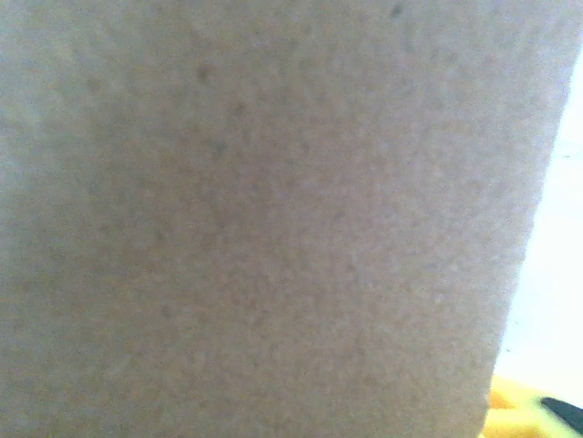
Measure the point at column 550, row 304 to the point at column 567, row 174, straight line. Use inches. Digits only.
2
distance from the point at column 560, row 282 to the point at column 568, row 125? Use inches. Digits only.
2
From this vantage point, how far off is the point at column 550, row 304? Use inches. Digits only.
5
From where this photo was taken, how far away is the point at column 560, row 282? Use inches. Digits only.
5
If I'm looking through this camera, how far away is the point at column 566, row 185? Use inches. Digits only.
4
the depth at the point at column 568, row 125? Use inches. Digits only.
4
